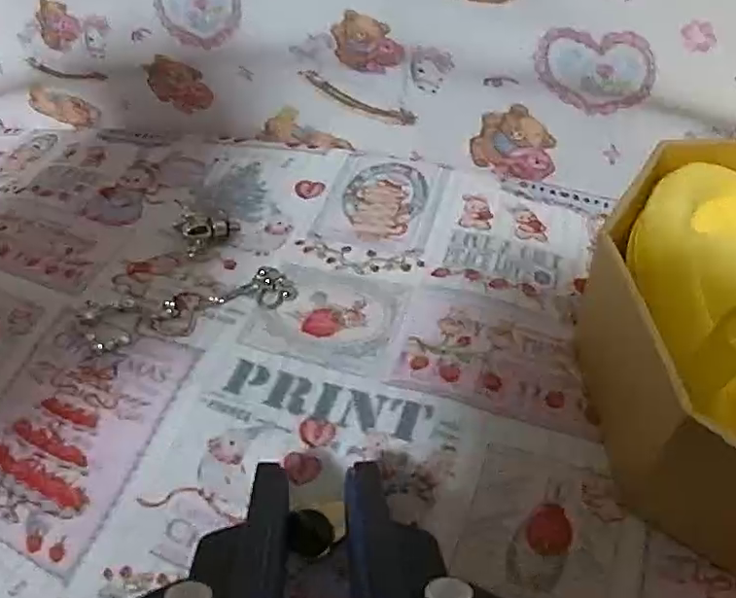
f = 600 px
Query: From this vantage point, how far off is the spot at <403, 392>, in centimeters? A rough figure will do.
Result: about 15 centimeters
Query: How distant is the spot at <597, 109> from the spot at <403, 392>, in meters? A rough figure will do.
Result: about 0.11 meters
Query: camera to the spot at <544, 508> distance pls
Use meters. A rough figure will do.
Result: about 0.12 meters
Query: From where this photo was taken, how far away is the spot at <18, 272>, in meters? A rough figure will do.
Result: about 0.18 meters
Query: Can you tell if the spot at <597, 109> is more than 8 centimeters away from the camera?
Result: yes
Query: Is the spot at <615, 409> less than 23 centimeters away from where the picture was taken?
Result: yes
